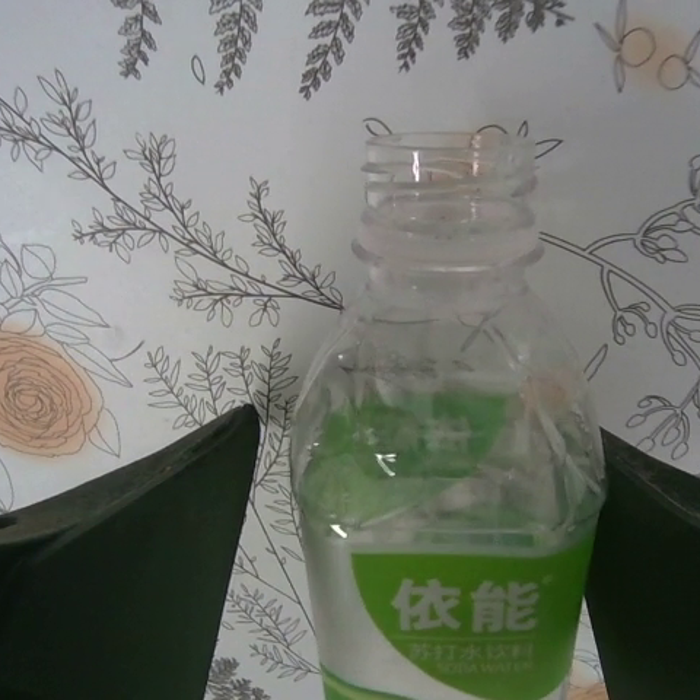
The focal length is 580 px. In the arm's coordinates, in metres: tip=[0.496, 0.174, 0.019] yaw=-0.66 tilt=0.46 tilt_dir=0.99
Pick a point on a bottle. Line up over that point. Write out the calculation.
Bottle: at (446, 467)
Where the gripper would land: (403, 421)
Error right in the picture ≈ 0.010 m
Error up in the picture ≈ 0.021 m, ignoring height (the point only appears below the landing spot because of the viewpoint)
Picture right, in the arm's axes = (cos(yaw), sin(yaw)) = (cos(-0.66), sin(-0.66)) = (0.790, -0.613)
Picture up, in the arm's axes = (-sin(yaw), cos(yaw)) = (0.613, 0.790)
Move = error right × picture right + error up × picture up = 0.010 × (0.790, -0.613) + 0.021 × (0.613, 0.790) = (0.021, 0.010) m
New position = tip + move = (0.496, 0.174) + (0.021, 0.010) = (0.517, 0.184) m
Length of the move = √(0.021² + 0.010²) = 0.023 m
Lined up before the move (within 0.02 m)? 0.023 ≥ 0.02, so no
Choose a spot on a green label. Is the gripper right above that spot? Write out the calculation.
Green label: at (486, 626)
Where the gripper would land: (403, 421)
Error right in the picture ≈ 0.018 m
Error up in the picture ≈ -0.010 m
Picture right, in the arm's axes = (cos(yaw), sin(yaw)) = (cos(-0.66), sin(-0.66)) = (0.790, -0.613)
Picture up, in the arm's axes = (-sin(yaw), cos(yaw)) = (0.613, 0.790)
Move = error right × picture right + error up × picture up = 0.018 × (0.790, -0.613) + (-0.010) × (0.613, 0.790) = (0.008, -0.019) m
New position = tip + move = (0.496, 0.174) + (0.008, -0.019) = (0.504, 0.155) m
Length of the move = √(0.008² + (-0.019)²) = 0.021 m
Lined up (within 0.02 m)? 0.021 ≥ 0.02, so no
